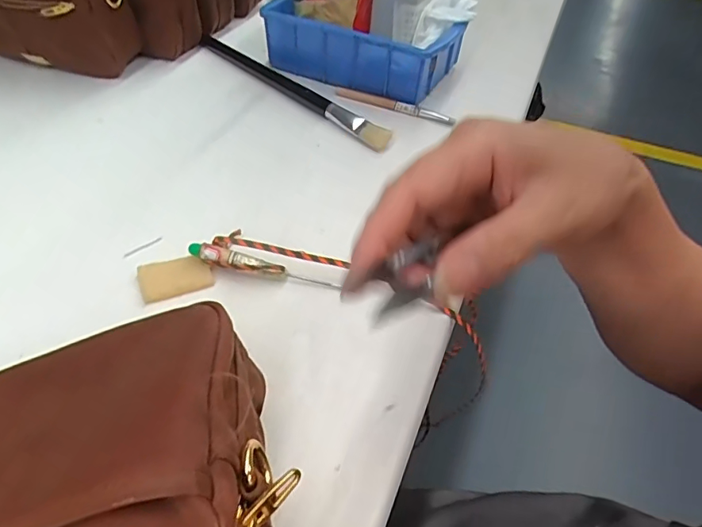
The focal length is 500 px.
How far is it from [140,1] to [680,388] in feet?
1.966

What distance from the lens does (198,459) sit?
155 mm

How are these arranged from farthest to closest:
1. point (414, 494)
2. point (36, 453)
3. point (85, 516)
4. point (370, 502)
point (414, 494) > point (370, 502) > point (36, 453) > point (85, 516)

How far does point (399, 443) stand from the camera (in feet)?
0.909

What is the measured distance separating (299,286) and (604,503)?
32.3 centimetres

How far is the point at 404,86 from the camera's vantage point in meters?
0.519

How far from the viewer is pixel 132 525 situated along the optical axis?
13.9 centimetres

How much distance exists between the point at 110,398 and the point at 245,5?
632mm

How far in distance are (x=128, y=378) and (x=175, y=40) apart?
495 mm

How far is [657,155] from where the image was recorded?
2132 millimetres

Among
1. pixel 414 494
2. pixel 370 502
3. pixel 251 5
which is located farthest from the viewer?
pixel 251 5

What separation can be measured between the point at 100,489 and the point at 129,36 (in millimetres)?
518

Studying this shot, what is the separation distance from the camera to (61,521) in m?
0.139

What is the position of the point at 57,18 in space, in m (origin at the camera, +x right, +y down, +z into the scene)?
(-0.279, -0.233, 0.479)

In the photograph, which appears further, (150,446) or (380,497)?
(380,497)

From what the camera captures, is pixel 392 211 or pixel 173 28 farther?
pixel 173 28

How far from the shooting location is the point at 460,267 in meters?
0.182

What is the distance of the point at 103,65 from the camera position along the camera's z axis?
52.2 centimetres

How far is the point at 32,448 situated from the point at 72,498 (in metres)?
0.033

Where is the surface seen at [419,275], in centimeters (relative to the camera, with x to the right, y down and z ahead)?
(2.7, 0.5, 20.1)

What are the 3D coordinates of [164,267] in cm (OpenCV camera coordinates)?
(-12.8, 0.3, 34.5)

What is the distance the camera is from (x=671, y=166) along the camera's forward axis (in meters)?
2.151

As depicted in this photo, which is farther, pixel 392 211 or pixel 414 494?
pixel 414 494
